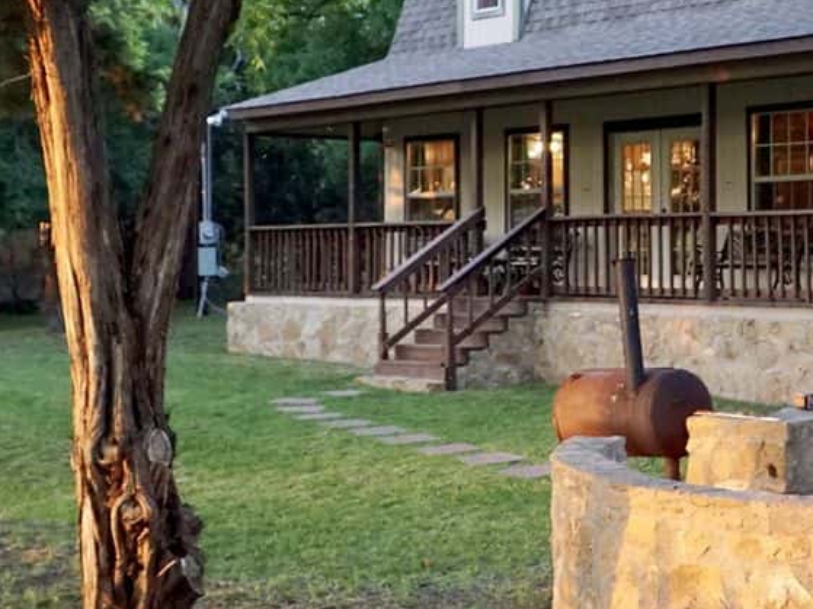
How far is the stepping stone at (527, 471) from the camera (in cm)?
1058.6
